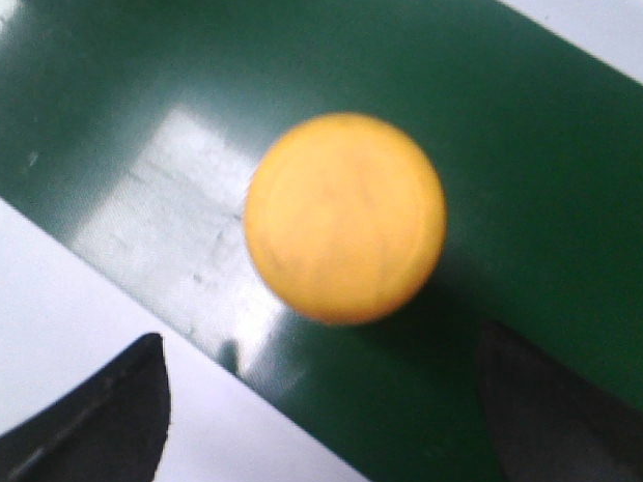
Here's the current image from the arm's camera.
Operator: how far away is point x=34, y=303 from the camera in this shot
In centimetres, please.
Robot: 24.8 centimetres, roughly.
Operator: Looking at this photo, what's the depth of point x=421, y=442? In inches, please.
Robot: Depth: 6.3 inches.
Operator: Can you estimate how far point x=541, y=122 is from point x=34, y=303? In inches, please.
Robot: Close to 9.3 inches.
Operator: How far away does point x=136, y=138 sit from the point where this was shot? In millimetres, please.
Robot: Point x=136, y=138 sits about 177 millimetres away.
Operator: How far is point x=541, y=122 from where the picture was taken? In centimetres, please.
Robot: The depth is 16.4 centimetres.
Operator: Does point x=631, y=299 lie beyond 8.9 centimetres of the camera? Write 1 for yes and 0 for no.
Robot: 1
